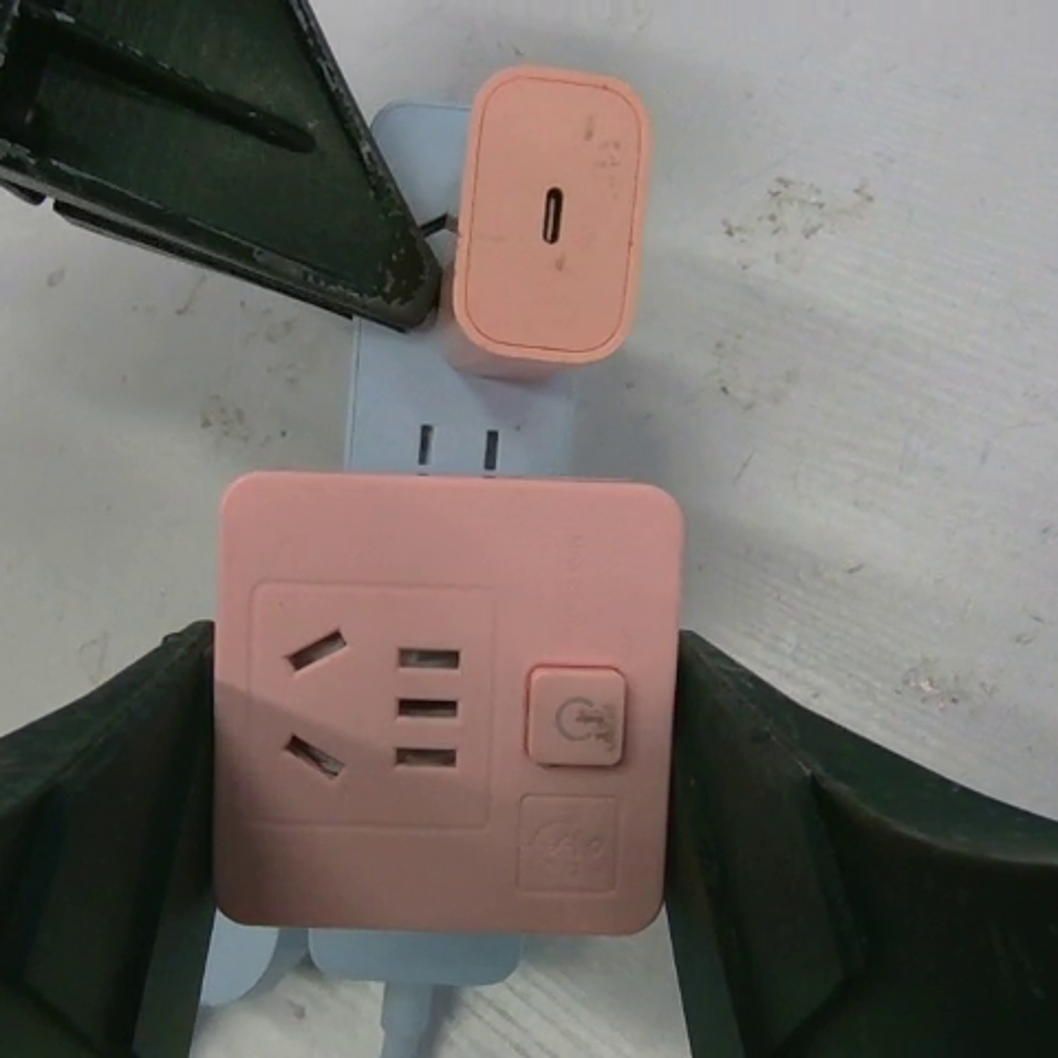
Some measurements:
Measured across, the square pink plug-in adapter located at <450, 607> comes to 57 mm.
Looking through the camera, the square pink plug-in adapter located at <450, 607> is about 118 mm away.
Along the camera's viewing axis, the light blue power strip located at <444, 419> is 184 mm out.
